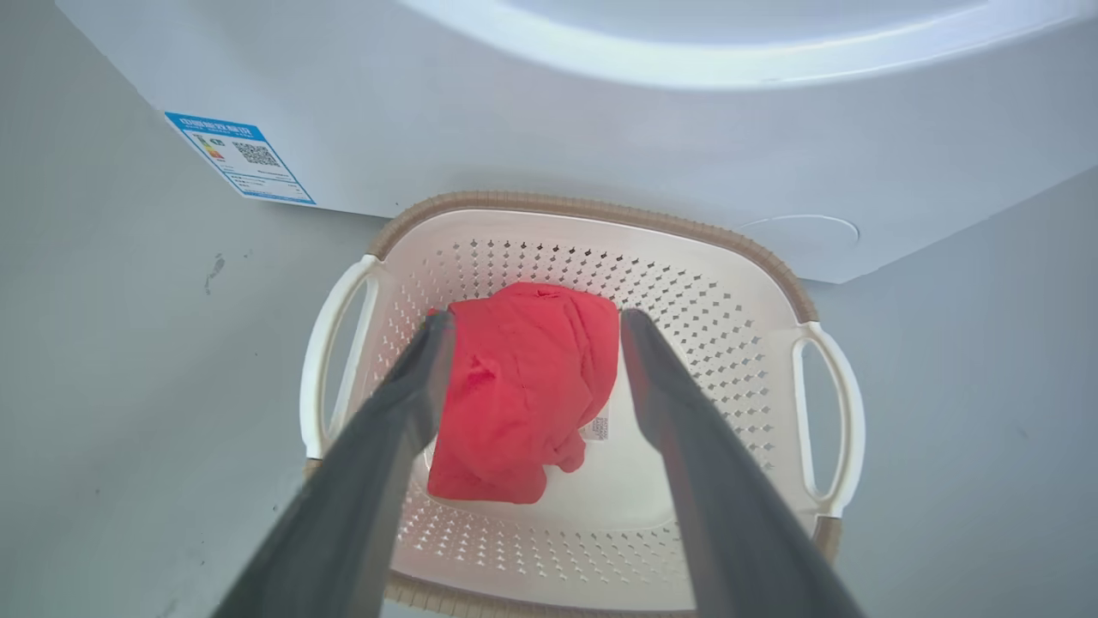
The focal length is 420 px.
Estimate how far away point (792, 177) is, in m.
0.277
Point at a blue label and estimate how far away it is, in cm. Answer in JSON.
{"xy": [240, 160], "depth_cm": 33.7}
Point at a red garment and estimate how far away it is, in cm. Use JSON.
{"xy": [524, 386], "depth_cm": 29.0}
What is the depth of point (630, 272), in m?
0.342
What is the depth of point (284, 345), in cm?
38.0
